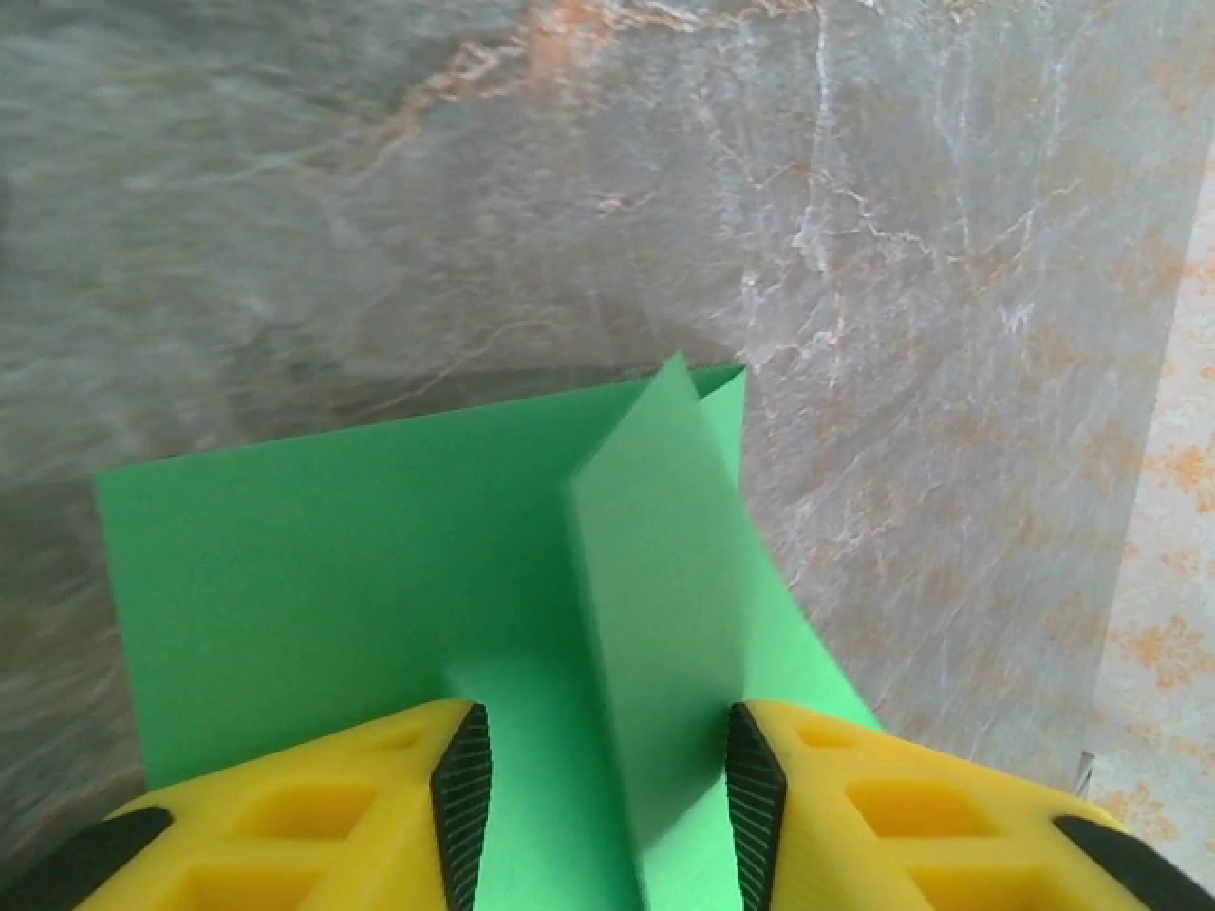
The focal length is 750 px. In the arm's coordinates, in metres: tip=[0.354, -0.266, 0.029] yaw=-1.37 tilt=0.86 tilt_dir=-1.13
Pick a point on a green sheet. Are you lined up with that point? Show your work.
Green sheet: pixel (551, 558)
Spot straight below the gripper: (607, 733)
Error right in the image ≈ -0.001 m
Error up in the image ≈ 0.022 m
Image right, in the arm's axes = (cos(yaw), sin(yaw)) = (cos(-1.37), sin(-1.37)) = (0.199, -0.980)
Image up, in the arm's axes = (-sin(yaw), cos(yaw)) = (0.980, 0.199)
Move = error right × image right + error up × image up = -0.001 × (0.199, -0.980) + 0.022 × (0.980, 0.199) = (0.021, 0.005) m
Goal = tip + move = (0.354, -0.266) + (0.021, 0.005) = (0.375, -0.261) m
Length of the move = √(0.021² + 0.005²) = 0.022 m
Lined up (within 0.02 m)? 0.022 ≥ 0.02, so no
